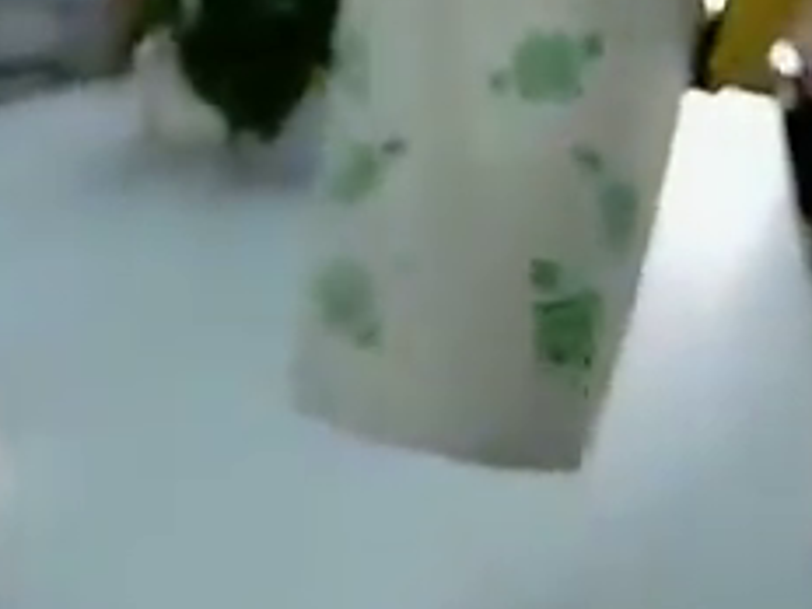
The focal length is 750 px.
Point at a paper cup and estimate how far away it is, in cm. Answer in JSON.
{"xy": [509, 78], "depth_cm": 10.1}
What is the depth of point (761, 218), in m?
0.827
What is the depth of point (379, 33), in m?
0.110
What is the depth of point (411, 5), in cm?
10.7
